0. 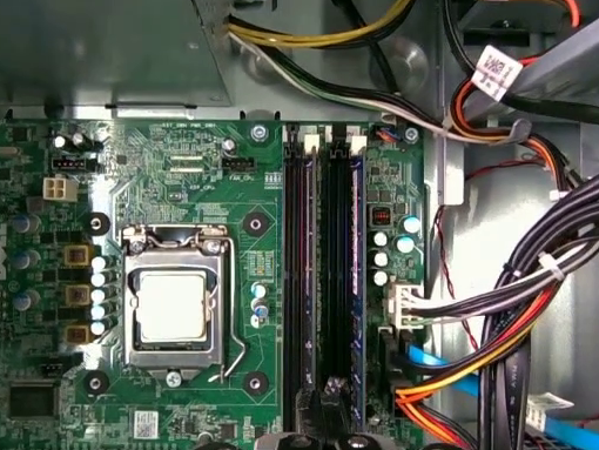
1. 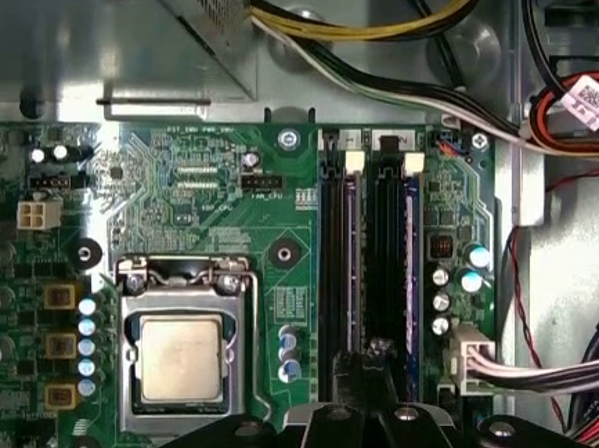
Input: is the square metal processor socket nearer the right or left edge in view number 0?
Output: left
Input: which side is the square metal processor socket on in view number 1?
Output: left
